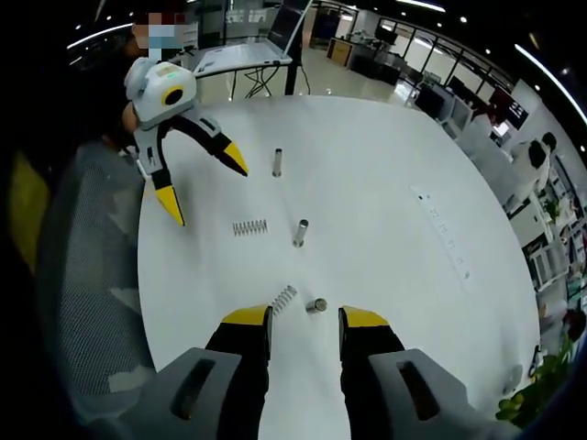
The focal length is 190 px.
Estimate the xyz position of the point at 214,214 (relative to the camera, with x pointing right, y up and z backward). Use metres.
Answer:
(-0.142, 0.016, -0.292)

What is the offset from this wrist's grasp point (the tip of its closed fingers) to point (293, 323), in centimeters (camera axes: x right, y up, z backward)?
(-1.6, -6.8, -10.6)

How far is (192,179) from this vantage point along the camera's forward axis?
12.57 inches

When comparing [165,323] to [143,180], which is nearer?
[165,323]

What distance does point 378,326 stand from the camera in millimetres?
77

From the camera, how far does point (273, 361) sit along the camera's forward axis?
0.201m

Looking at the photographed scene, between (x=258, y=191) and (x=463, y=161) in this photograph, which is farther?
(x=463, y=161)

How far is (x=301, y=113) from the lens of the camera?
48.8cm

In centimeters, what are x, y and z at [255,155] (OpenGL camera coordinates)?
(-9.5, 14.0, -37.2)

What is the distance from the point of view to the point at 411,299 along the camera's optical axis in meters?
0.270

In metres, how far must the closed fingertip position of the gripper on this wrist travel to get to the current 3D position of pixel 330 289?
0.146

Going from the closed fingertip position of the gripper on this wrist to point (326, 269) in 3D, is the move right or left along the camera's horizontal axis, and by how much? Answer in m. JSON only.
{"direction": "right", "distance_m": 0.031}

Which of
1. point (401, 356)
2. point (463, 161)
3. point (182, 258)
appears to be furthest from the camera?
point (463, 161)

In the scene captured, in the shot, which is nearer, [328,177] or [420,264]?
[420,264]

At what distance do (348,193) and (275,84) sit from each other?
8.458 feet

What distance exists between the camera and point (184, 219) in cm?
27.8

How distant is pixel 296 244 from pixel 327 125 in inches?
14.22

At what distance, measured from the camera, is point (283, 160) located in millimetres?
375

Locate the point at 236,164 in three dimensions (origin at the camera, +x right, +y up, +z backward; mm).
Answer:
(-86, 78, -235)

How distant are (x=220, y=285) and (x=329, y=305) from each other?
0.501ft

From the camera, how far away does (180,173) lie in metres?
0.322

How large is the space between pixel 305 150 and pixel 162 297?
1.269 feet

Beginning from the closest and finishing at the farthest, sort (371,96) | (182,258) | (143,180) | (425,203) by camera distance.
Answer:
(182,258) < (143,180) < (425,203) < (371,96)

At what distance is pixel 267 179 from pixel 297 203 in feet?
0.247

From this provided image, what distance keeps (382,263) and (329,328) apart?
13.6cm

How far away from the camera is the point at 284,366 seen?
20.0 centimetres

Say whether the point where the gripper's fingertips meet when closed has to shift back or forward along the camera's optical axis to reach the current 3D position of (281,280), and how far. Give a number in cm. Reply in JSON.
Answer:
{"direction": "forward", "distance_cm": 13.3}
